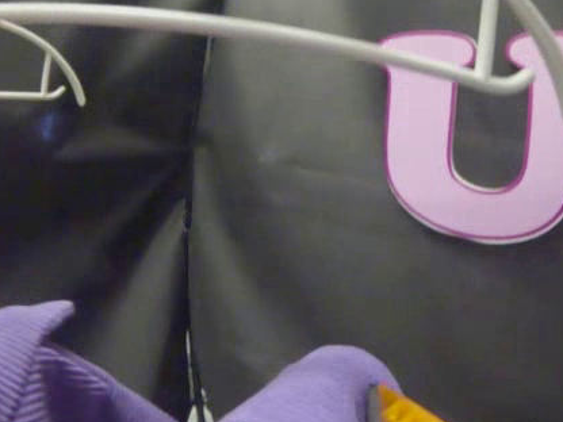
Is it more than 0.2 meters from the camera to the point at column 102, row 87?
yep
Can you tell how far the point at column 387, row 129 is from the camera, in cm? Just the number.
53.1
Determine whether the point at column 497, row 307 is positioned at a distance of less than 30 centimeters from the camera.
nope
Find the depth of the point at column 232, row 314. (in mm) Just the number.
698
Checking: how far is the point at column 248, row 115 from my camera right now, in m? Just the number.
0.670
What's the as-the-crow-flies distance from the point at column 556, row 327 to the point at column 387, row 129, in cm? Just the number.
34.5
